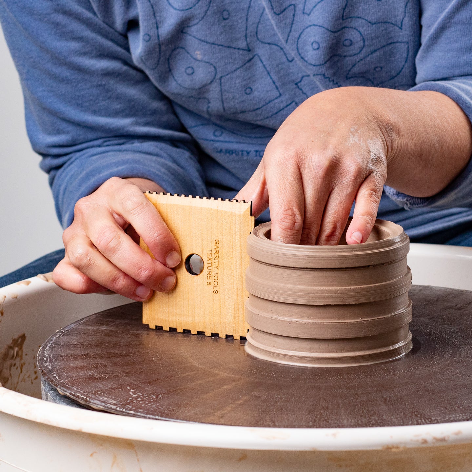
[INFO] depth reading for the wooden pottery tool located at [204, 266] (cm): 63.2
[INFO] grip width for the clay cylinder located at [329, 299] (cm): 10.5
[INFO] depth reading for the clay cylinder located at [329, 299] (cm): 54.5
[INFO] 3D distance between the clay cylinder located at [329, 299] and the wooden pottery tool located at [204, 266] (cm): 12.1
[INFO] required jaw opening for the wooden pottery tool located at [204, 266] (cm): 9.8
